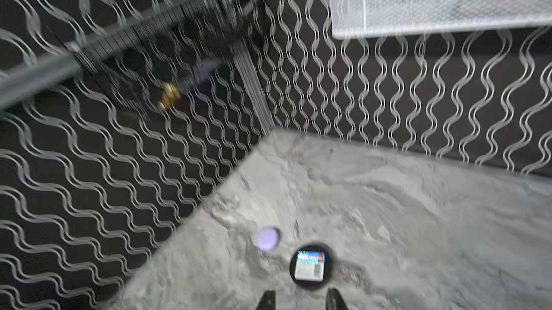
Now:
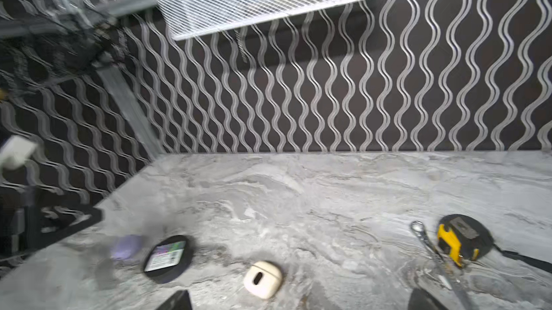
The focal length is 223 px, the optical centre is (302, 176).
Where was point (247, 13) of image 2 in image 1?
[459, 14]
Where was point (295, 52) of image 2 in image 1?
[474, 44]
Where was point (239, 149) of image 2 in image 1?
[354, 137]
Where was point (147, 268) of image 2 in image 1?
[296, 274]
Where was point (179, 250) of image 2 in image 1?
[321, 263]
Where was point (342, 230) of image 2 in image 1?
[510, 295]
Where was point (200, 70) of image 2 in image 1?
[334, 52]
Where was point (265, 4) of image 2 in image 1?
[493, 6]
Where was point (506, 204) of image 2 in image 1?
out of view
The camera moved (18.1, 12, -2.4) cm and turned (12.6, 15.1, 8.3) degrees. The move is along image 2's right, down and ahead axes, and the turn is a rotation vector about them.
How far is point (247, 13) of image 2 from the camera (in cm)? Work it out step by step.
Same point in image 1: (459, 14)
Lens distortion: small, but non-square pixels can throw off triangulation
Depth by eye ≈ 38.7 cm
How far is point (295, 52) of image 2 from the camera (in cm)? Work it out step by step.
Same point in image 1: (474, 44)
Lens distortion: small, but non-square pixels can throw off triangulation
Depth by eye ≈ 54.2 cm
